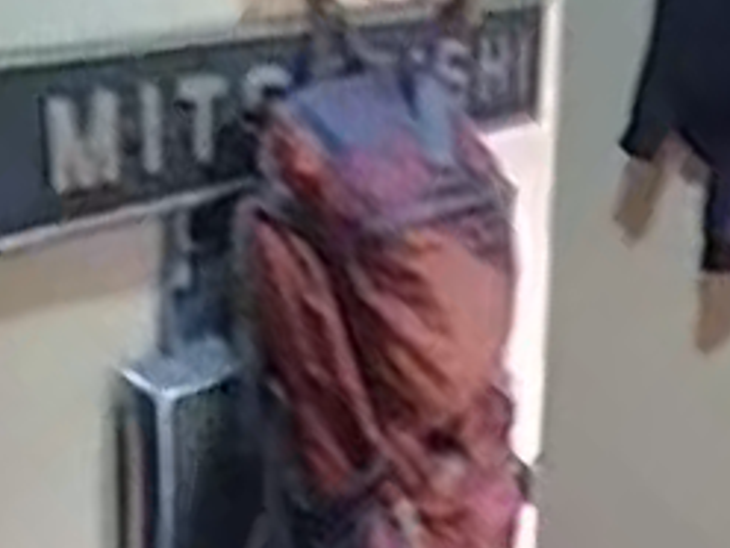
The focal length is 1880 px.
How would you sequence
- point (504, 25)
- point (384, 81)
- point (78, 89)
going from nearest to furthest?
point (78, 89)
point (384, 81)
point (504, 25)

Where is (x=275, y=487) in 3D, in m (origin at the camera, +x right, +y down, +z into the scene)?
(-0.081, 0.194, 1.699)

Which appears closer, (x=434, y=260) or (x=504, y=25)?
(x=434, y=260)

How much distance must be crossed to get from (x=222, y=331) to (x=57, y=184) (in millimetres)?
257

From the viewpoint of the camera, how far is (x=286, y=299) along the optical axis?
5.525ft

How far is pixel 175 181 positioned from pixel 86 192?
0.119 metres

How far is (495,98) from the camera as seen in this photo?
2.107 metres

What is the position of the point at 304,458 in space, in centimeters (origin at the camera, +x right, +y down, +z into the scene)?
(-5.4, 16.5, 167.7)

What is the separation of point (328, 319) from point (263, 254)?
85 mm

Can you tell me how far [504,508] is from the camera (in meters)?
1.898

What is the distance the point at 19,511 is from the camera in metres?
1.512

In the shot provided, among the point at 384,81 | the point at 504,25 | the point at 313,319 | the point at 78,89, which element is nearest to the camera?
the point at 78,89

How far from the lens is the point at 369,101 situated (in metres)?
1.881

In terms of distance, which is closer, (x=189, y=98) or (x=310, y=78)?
(x=189, y=98)

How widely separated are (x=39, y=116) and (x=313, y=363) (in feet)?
1.141

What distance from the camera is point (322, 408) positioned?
5.482 ft

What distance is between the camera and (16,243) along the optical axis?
1448mm

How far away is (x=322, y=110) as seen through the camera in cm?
180.1

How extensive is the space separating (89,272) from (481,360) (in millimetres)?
424

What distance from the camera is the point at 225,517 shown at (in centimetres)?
166.7

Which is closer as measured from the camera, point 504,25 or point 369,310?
point 369,310

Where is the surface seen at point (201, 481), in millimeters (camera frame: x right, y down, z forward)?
(-145, 184, 1662)

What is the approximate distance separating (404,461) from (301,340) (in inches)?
6.65
